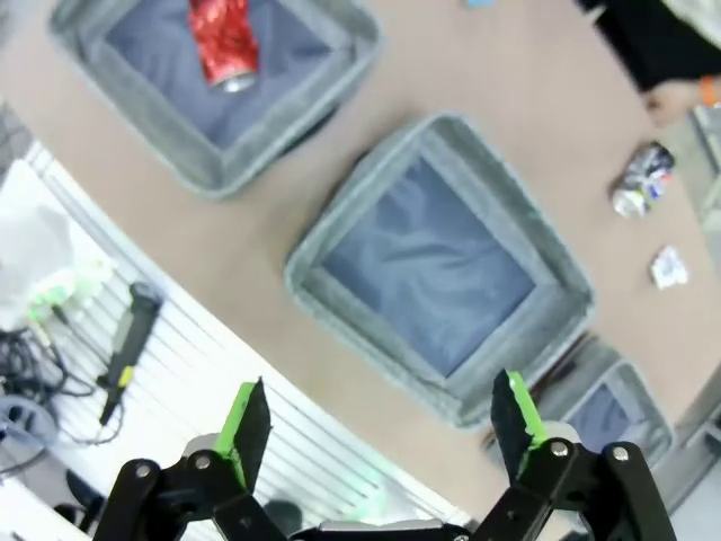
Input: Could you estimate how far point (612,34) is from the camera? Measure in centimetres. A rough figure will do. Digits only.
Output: 43
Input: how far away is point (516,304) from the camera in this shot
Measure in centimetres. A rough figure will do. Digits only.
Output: 48
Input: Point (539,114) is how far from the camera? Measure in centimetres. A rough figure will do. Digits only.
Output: 43
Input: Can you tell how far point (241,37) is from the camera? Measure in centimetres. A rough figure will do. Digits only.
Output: 33
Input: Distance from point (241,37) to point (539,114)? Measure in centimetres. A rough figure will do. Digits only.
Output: 34
